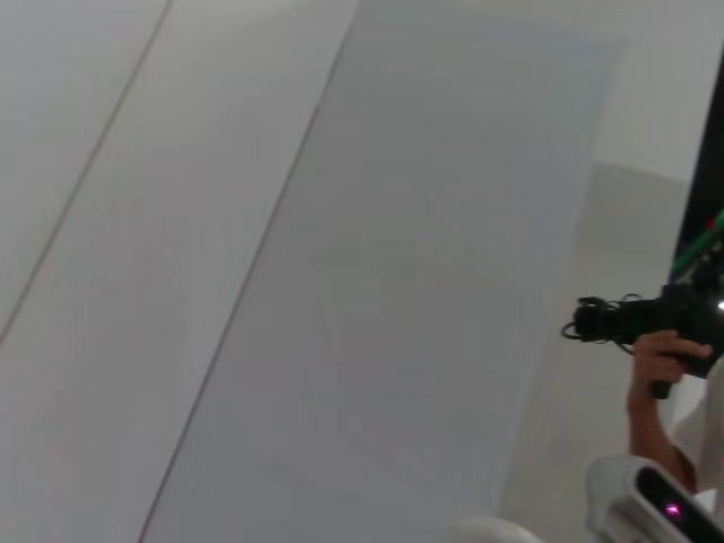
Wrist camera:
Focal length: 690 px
The photo places point (x=531, y=153) at a depth of 0.862 meters.
Along the camera's viewing axis, point (x=631, y=166) is 1.584 meters out.
Looking through the camera, point (x=679, y=138) is about 1.591 meters away.
The z-distance from the camera to point (x=301, y=429) is 0.844 meters.
Relative to the camera, point (x=239, y=460) sits at a depth of 0.842 meters.
The camera sees point (x=488, y=80) at a depth of 0.879 meters.
